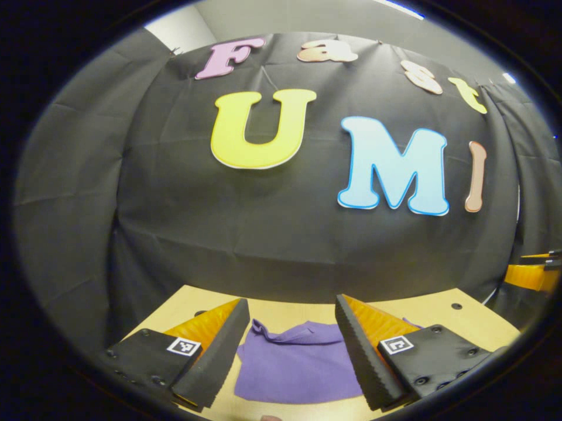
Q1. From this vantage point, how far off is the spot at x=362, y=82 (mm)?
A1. It's roughly 258mm from the lens.

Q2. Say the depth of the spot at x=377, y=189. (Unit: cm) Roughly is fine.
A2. The depth is 29cm.

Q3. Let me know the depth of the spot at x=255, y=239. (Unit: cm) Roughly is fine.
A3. Roughly 34cm.

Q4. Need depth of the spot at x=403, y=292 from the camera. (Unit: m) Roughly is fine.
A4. Close to 0.33m.

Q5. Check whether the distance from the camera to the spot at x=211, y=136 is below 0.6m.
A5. yep

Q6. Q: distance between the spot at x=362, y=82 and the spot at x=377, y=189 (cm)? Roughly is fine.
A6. About 25cm apart.

